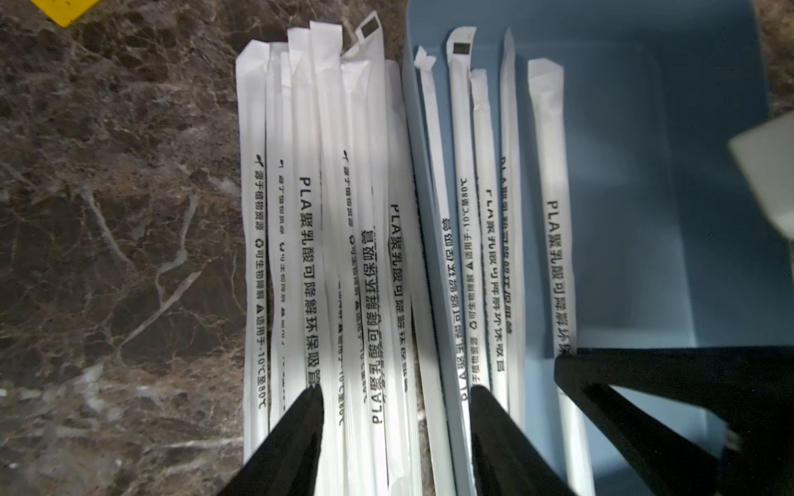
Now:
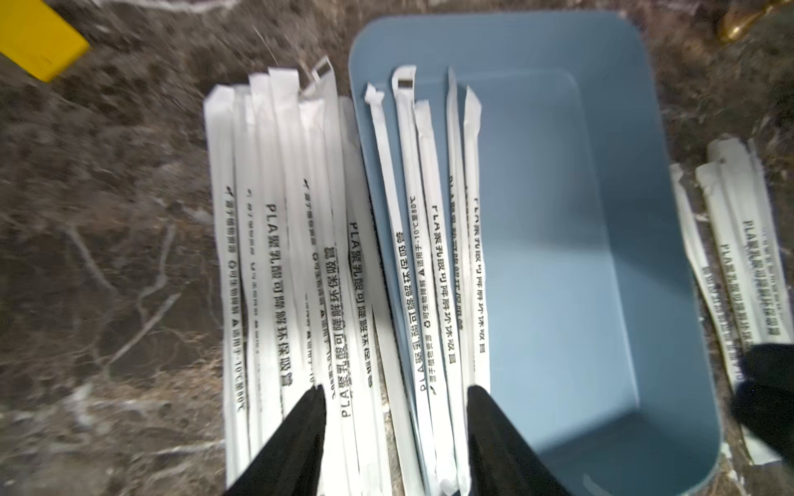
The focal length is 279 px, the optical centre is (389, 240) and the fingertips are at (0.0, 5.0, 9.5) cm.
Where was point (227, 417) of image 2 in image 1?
[247, 412]
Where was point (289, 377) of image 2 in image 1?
[317, 374]
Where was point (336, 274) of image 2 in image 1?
[373, 262]
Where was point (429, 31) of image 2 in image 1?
out of view
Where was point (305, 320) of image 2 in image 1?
[337, 311]
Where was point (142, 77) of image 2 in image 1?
[168, 27]
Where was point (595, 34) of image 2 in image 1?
out of view
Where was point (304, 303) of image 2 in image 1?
[337, 292]
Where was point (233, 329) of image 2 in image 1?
[257, 316]
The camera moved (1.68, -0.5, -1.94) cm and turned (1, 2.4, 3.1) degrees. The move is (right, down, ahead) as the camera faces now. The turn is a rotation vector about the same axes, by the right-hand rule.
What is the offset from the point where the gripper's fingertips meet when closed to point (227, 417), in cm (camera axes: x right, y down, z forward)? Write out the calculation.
Same point in image 1: (247, 412)
Lens distortion: small, but non-square pixels can throw off triangulation
Depth by eye ≈ 14.7 cm
Right of the camera ≈ -8.6 cm
Down from the camera ≈ 8.8 cm
Offset = (right, down, depth) - fingertips = (-8.6, 8.8, 14.7) - (0.0, 5.0, 9.5) = (-8.6, 3.8, 5.2) cm
Would closing now pinch that exact spot? no
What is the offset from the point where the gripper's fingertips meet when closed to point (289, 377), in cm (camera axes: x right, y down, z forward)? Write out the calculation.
Same point in image 1: (317, 374)
Lens distortion: small
Without the rotation = (317, 374) rotated by (-1, -2.4, -3.1) degrees = (311, 386)
Shift in x = 311 - 289 = 22 px
Pixels from centre = 311 - 389 = -78 px
Depth = (focal length × move right - pixels from centre × move ahead) / shift = (279 × 1.68 - (-78) × (-1.94)) / 22 = (468.72 - 151.32) / 22 = 317.4 / 22 = 14.4 cm
Right of the camera ≈ -5.2 cm
Down from the camera ≈ 6.7 cm
Offset = (right, down, depth) - fingertips = (-5.2, 6.7, 14.4) - (0.0, 5.0, 9.5) = (-5.2, 1.7, 4.9) cm
Would closing now pinch that exact spot? no
